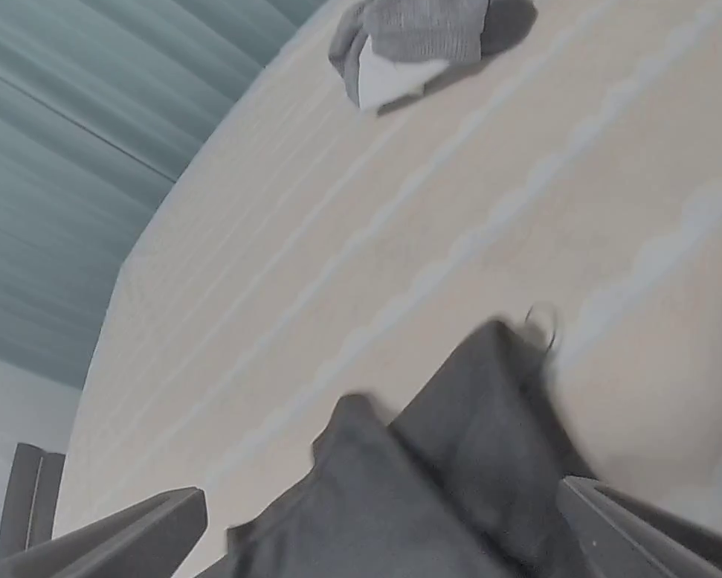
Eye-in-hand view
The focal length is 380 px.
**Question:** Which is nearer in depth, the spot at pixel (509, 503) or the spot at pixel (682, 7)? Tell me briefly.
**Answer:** The spot at pixel (509, 503), it seems.

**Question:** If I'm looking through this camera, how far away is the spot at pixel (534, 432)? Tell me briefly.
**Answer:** Roughly 124 millimetres from the viewpoint.

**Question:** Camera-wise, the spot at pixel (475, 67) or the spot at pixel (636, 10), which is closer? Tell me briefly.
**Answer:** The spot at pixel (636, 10) is nearer the lens.

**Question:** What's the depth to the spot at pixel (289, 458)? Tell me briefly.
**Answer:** Approximately 221 millimetres.

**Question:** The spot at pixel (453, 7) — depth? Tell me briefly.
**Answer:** About 229 millimetres.

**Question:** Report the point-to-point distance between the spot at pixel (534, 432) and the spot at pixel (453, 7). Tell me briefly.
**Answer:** I'd say 267 millimetres.

